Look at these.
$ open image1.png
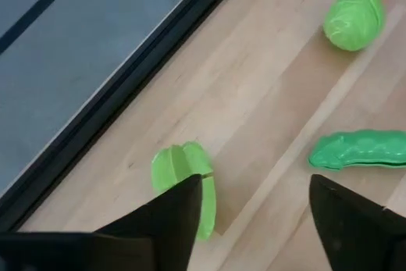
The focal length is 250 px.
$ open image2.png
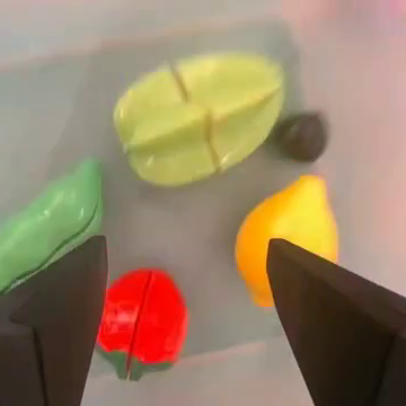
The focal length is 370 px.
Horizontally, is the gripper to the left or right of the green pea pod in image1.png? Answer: left
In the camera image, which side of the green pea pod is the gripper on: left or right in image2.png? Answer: right
